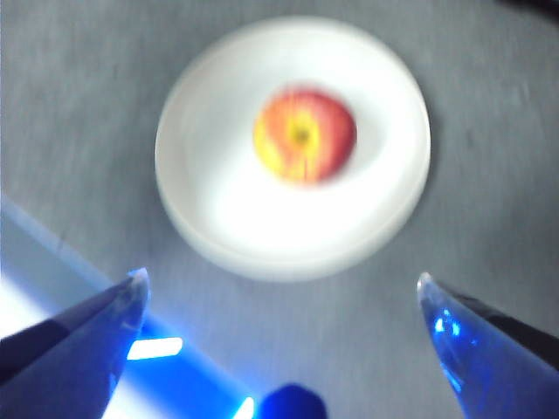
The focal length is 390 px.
Prompt: I'm curious, is the apple narrower than 2.7 centimetres?
Response: No.

Prompt: Looking at the frame, which way is the apple from the plate located at (260,226), up or down?
Response: Up.

